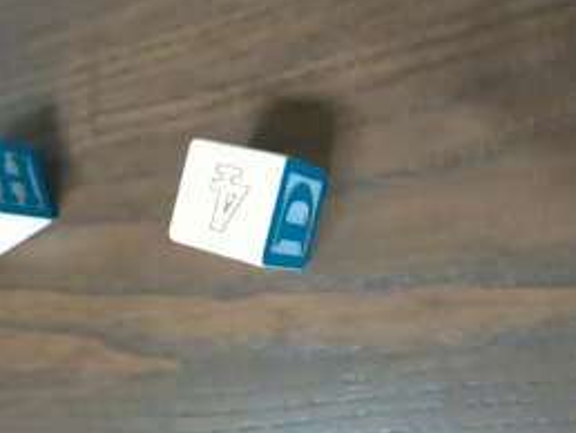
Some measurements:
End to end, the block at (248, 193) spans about 4.1 cm.
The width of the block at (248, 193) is 2.9 cm.
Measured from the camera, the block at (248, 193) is 19.2 cm away.
